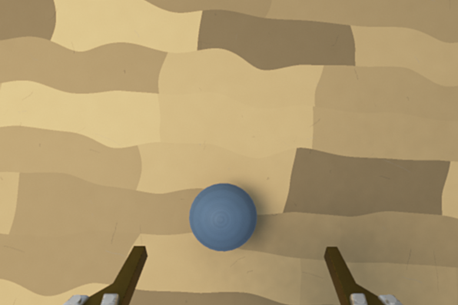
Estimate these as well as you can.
**Question:** Relative to the gripper, is the ball on the left? (yes/no)
**Answer:** yes

**Question:** In this image, is the spot at pixel <405, 239> less than 19 inches from the tips of the fingers? (yes/no)
**Answer:** yes

**Question:** Along the approach axis only, how far from the fingertips to the ball?
**Answer:** 2.6 inches

